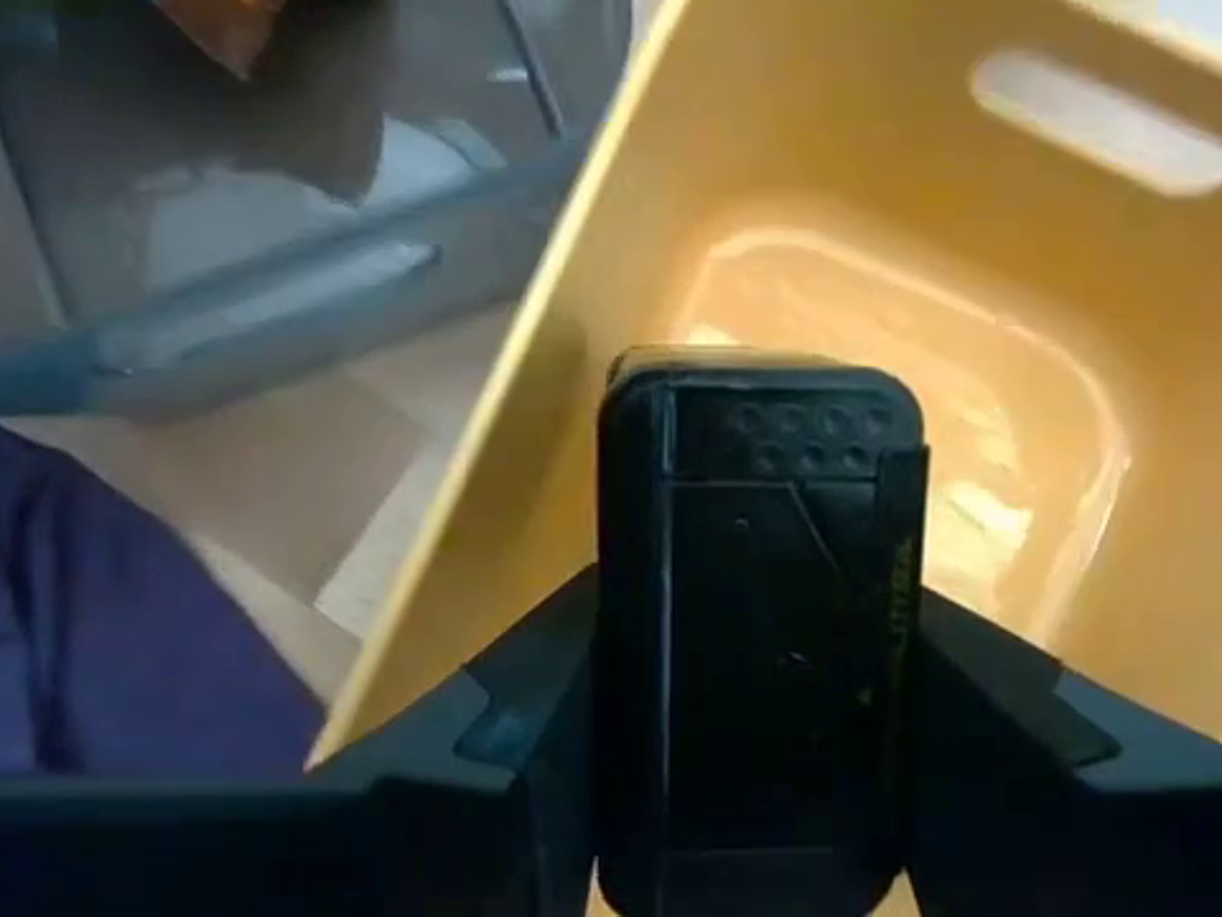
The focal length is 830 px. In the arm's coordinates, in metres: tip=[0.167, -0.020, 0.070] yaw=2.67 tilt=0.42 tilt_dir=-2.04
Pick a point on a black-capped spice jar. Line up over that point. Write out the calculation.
Black-capped spice jar: pixel (762, 561)
Going straight down, the gripper lands at: (749, 599)
Error right in the image ≈ -0.001 m
Error up in the image ≈ 0.007 m
Image right, in the arm's axes = (cos(yaw), sin(yaw)) = (cos(2.67), sin(2.67)) = (-0.891, 0.454)
Image up, in the arm's axes = (-sin(yaw), cos(yaw)) = (-0.454, -0.891)
Move = error right * image right + error up * image up = -0.001 * (-0.891, 0.454) + 0.007 * (-0.454, -0.891) = (-0.002, -0.007) m
Goal = tip + move = (0.167, -0.020) + (-0.002, -0.007) = (0.165, -0.027) m
Distance to move = sqrt((-0.002)^2 + (-0.007)^2) = 0.007 m
Lined up to begin with (within 0.02 m)? 0.007 < 0.02, so yes
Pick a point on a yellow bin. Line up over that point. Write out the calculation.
Yellow bin: pixel (877, 332)
Going straight down, the gripper lands at: (749, 599)
Error right in the image ≈ 0.038 m
Error up in the image ≈ 0.054 m
Image right, in the arm's axes = (cos(yaw), sin(yaw)) = (cos(2.67), sin(2.67)) = (-0.891, 0.454)
Image up, in the arm's axes = (-sin(yaw), cos(yaw)) = (-0.454, -0.891)
Move = error right * image right + error up * image up = 0.038 * (-0.891, 0.454) + 0.054 * (-0.454, -0.891) = (-0.058, -0.031) m
Goal = tip + move = (0.167, -0.020) + (-0.058, -0.031) = (0.109, -0.051) m
Distance to move = sqrt((-0.058)^2 + (-0.031)^2) = 0.066 m
Lined up to begin with (within 0.02 m)? 0.066 >= 0.02, so no
